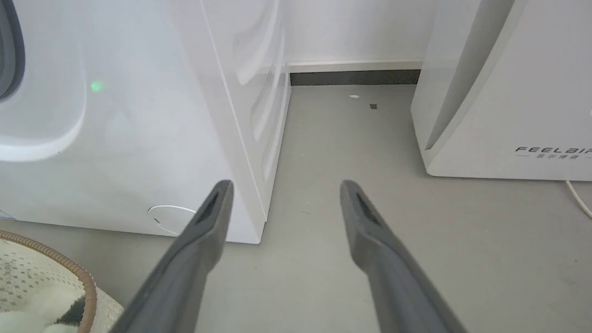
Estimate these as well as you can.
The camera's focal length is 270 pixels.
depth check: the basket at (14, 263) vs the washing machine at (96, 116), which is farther the basket
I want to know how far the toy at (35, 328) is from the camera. 32.9 centimetres
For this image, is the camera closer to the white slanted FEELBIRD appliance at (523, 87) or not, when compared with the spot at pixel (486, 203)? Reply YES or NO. YES
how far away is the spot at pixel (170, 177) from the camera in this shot 32.2 centimetres
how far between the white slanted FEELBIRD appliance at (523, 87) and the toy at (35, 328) 73.2 centimetres
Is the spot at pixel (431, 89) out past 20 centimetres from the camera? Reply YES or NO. YES
